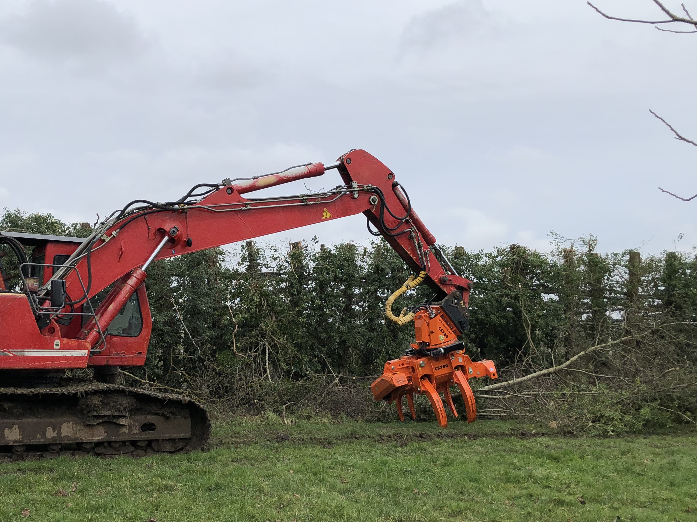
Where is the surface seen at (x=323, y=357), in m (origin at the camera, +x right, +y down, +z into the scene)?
(-0.47, 1.83, 14.37)

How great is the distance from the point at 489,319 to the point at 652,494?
812cm

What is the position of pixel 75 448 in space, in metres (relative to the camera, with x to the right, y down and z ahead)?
(-3.23, 2.22, 8.74)

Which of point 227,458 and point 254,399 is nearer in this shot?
point 227,458

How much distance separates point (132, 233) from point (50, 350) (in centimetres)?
172

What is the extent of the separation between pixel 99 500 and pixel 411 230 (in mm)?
6407

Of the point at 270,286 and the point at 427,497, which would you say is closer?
the point at 427,497

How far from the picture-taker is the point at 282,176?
10.1 m

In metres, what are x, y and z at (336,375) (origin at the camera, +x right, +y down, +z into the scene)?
(-0.23, 2.07, 13.66)

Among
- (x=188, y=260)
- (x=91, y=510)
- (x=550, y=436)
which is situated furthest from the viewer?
(x=188, y=260)

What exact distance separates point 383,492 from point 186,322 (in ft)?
23.8

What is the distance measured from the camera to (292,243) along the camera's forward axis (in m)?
14.6

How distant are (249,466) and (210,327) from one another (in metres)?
5.98

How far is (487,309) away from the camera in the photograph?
1562 cm

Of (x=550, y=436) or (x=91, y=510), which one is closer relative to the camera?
(x=91, y=510)

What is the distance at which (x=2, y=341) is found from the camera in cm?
824

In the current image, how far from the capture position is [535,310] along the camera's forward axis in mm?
15664

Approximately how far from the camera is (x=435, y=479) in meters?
7.86

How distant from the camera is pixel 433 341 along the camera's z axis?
11310mm

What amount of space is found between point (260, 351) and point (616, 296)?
7672 millimetres

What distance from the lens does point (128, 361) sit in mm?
9485

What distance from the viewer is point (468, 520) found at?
6.50m

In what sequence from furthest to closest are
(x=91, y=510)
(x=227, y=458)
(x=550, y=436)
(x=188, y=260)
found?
(x=188, y=260), (x=550, y=436), (x=227, y=458), (x=91, y=510)
